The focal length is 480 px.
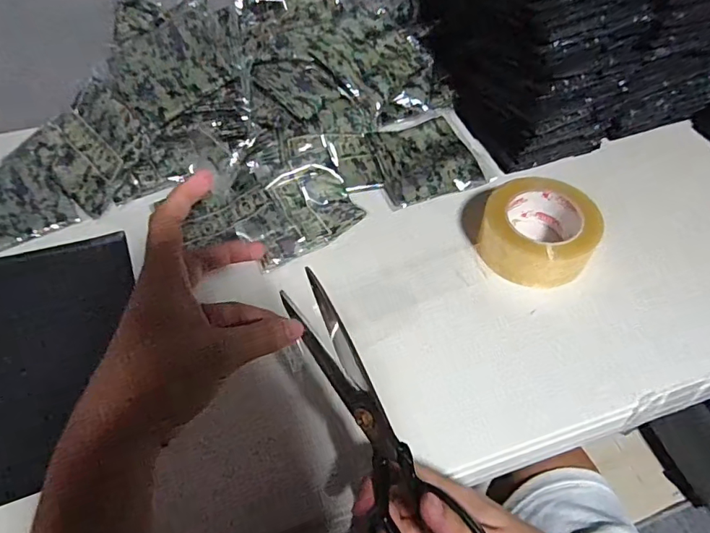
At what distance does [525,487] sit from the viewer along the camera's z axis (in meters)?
0.611

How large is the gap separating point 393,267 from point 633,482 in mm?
953

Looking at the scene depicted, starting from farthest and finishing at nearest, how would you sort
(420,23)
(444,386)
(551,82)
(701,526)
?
(701,526)
(420,23)
(551,82)
(444,386)

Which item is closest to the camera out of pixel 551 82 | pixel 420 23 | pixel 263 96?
pixel 551 82

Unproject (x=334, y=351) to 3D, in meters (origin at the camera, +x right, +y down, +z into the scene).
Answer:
(-0.015, 0.060, 0.337)

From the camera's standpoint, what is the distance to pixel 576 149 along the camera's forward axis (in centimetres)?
63.8

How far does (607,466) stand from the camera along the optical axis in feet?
3.635

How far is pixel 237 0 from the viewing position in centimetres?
63.0

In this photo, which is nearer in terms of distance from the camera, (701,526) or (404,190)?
(404,190)

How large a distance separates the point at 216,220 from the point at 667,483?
1.142m

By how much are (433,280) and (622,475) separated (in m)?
0.909

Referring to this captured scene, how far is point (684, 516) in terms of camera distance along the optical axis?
1024 mm

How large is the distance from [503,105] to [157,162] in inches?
16.79

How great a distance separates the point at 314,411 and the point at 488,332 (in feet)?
0.652

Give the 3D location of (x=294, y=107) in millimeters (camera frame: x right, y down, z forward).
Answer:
(-72, -187, 575)

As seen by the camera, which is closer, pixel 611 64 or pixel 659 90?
pixel 611 64

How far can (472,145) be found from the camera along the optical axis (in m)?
0.642

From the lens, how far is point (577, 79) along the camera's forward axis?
1.796ft

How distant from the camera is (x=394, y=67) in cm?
63.5

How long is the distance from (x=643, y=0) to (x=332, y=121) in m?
0.351

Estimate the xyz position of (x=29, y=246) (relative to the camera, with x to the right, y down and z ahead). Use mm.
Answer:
(-361, -22, 534)

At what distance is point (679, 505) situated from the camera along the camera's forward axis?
1050mm

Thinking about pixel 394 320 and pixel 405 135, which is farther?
pixel 405 135
